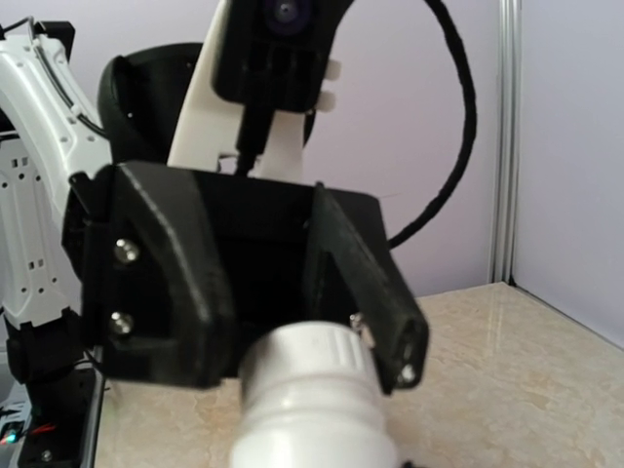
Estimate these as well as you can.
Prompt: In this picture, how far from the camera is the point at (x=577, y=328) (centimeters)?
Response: The camera is 71.0 centimeters from the point at (x=577, y=328).

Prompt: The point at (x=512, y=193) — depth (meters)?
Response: I'd say 0.908 meters.

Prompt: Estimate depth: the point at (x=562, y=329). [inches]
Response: 28.1 inches from the camera.

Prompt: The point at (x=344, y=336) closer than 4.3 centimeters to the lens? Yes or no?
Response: No

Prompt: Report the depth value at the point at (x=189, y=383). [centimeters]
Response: 8.8 centimeters, roughly.

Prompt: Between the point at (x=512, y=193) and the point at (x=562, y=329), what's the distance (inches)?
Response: My estimate is 11.7 inches.

